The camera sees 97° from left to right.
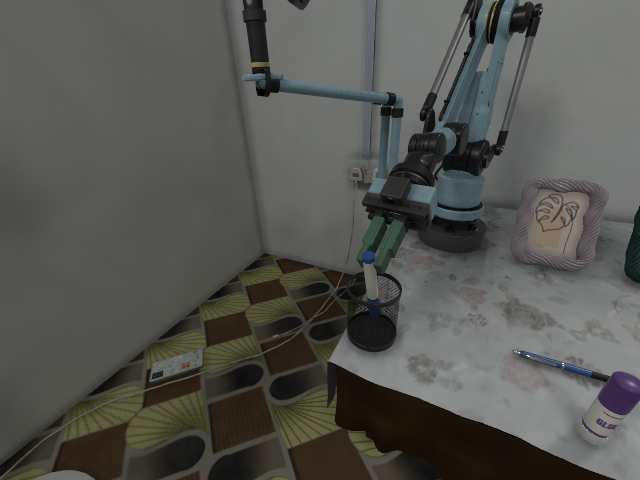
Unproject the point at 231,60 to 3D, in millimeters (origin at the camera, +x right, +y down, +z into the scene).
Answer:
(-342, -695, 1097)

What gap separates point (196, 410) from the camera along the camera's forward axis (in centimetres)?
79.5

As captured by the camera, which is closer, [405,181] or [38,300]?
[405,181]

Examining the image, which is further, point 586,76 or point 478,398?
point 586,76

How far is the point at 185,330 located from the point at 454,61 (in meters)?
1.253

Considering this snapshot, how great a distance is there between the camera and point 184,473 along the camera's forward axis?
0.666 m

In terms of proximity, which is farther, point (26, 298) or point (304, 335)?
point (304, 335)

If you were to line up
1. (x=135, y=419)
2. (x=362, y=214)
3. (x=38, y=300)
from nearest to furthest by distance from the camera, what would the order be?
(x=38, y=300), (x=135, y=419), (x=362, y=214)

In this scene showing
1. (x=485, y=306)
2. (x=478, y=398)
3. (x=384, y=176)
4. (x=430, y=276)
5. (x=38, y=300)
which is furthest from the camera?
(x=38, y=300)

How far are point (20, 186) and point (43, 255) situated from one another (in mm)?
169

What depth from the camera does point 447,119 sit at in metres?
0.520

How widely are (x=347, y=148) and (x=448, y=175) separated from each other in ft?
1.624

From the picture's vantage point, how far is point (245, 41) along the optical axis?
1.057 meters

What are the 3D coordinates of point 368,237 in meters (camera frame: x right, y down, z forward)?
(0.069, -0.004, 0.404)

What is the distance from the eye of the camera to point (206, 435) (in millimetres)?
737

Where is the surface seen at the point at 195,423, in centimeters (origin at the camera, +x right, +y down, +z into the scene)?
(-33.6, 49.5, 76.5)

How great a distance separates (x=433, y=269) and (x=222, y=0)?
1164mm

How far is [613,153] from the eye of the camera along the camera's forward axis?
745 millimetres

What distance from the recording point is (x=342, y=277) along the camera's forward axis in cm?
131.3

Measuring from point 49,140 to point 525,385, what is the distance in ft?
3.444

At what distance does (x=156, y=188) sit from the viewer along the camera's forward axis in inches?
36.30

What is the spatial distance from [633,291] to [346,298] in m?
0.820

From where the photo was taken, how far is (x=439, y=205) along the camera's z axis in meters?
0.681
